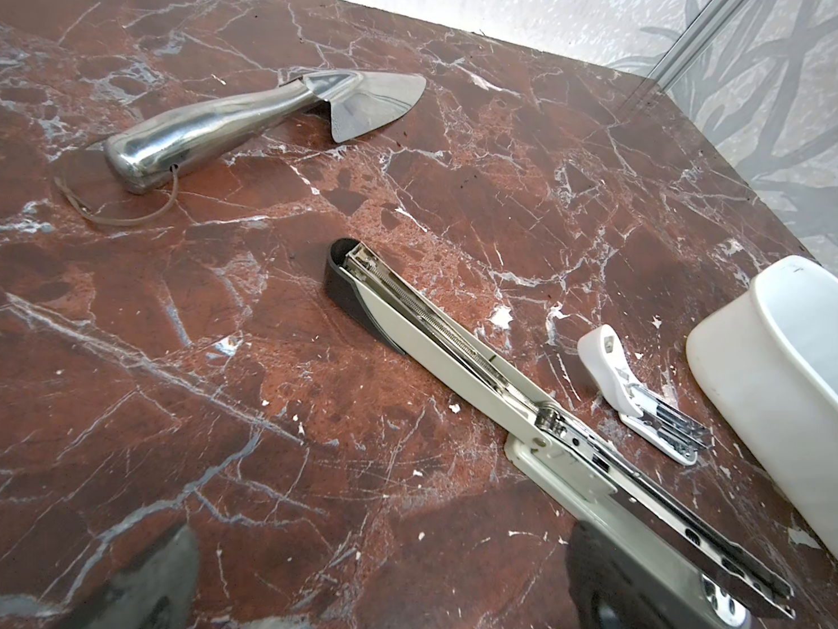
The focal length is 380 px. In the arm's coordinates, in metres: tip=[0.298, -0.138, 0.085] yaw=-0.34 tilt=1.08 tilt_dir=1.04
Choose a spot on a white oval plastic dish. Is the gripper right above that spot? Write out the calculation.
White oval plastic dish: at (805, 370)
Spot straight below the gripper: (315, 567)
Gap right in the image: about 0.272 m
Gap up in the image: about 0.093 m
Image right, in the arm's axes = (cos(yaw), sin(yaw)) = (cos(-0.34), sin(-0.34)) = (0.943, -0.333)
Image up, in the arm's axes = (-sin(yaw), cos(yaw)) = (0.333, 0.943)
Move = gap right * image right + gap up * image up = 0.272 * (0.943, -0.333) + 0.093 * (0.333, 0.943) = (0.287, -0.003) m
Goal = tip + move = (0.298, -0.138) + (0.287, -0.003) = (0.585, -0.141) m
Length of the move = sqrt(0.287^2 + (-0.003)^2) = 0.287 m
Lined up (within 0.02 m)? 0.287 >= 0.02, so no
